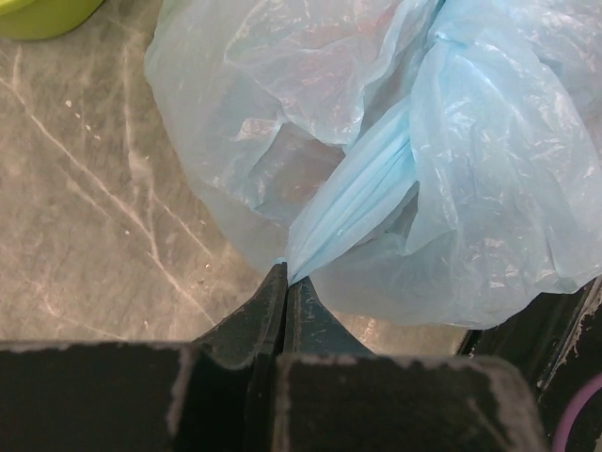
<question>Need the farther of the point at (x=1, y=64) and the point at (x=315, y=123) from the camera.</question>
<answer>the point at (x=1, y=64)</answer>
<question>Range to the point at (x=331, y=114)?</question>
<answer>0.140 m</answer>
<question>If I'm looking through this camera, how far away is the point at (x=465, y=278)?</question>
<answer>0.140 m</answer>
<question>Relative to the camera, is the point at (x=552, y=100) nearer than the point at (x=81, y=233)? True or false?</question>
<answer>true</answer>
